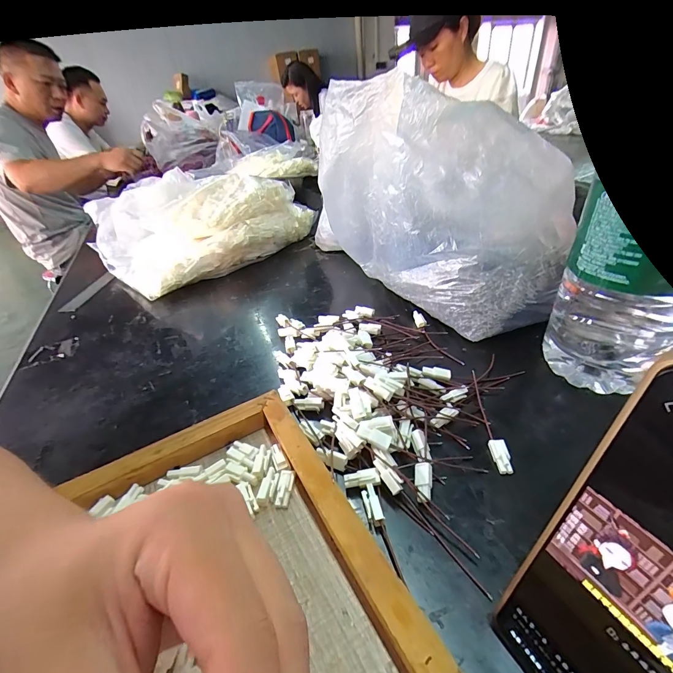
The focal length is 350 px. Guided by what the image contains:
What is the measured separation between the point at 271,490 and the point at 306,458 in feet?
0.107

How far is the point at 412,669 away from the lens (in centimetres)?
15.7

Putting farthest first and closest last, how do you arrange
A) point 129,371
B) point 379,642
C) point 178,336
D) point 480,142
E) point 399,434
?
point 178,336 → point 129,371 → point 480,142 → point 399,434 → point 379,642

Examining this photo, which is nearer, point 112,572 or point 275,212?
point 112,572

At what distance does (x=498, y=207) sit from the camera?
334 millimetres

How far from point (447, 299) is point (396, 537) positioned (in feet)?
0.795

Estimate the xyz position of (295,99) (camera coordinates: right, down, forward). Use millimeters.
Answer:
(-258, -1502, 2223)

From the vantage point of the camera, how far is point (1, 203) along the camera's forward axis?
1619 millimetres

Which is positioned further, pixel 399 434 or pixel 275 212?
pixel 275 212

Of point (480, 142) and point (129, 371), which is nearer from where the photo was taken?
point (480, 142)

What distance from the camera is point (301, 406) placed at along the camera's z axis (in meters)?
0.317

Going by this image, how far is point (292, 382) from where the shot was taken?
13.51 inches

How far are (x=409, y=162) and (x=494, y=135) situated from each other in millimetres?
76

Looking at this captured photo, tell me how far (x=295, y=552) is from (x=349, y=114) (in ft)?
1.225

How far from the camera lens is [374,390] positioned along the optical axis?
296mm

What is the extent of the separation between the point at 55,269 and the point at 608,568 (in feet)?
7.321

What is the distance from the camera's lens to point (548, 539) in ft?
0.478

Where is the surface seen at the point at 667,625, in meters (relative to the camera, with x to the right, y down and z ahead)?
(0.107, 0.094, 0.114)

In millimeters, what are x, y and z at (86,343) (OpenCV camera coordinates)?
(-331, 9, 465)

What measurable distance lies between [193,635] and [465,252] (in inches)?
13.72

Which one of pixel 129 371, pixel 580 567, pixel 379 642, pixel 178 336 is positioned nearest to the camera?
pixel 580 567

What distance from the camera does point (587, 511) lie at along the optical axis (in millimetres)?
130

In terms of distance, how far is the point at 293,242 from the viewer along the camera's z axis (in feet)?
2.295
